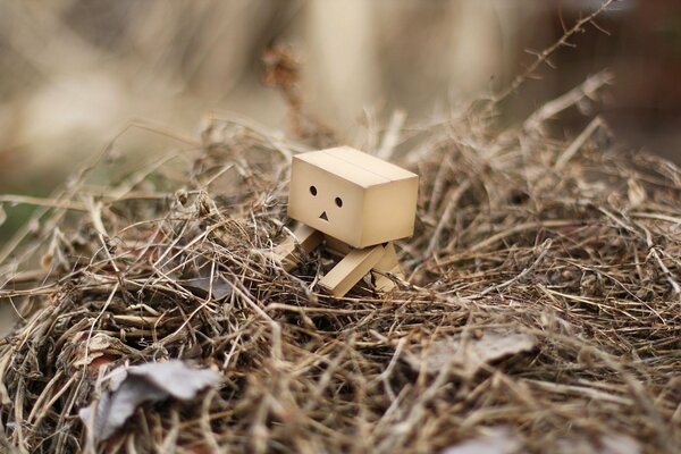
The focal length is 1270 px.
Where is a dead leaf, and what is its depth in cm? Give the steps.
Pixel: (144, 392)
Edges: (81, 418), (212, 370)
Size in the image = √((212 − 81)² + (418 − 370)²) = 140 px
Actual size ≈ 5.0 cm
Depth = focal length × actual size / size in the image = 1270 × 5.0 / 140 = 45.4 cm
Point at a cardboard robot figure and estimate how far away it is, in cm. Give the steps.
Pixel: (350, 215)
Edges: (335, 148), (377, 289)
Size in the image = √((377 − 335)² + (289 − 148)²) = 147 px
Actual size ≈ 6.0 cm
Depth = focal length × actual size / size in the image = 1270 × 6.0 / 147 = 51.8 cm
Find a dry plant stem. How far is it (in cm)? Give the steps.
Pixel: (568, 100)
Edges: (523, 127), (611, 74)
Size in the image = √((611 − 523)² + (127 − 74)²) = 103 px
Actual size ≈ 5.8 cm
Depth = focal length × actual size / size in the image = 1270 × 5.8 / 103 = 71.5 cm
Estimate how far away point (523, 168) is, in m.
0.659
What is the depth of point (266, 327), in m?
0.476
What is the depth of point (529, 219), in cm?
61.2
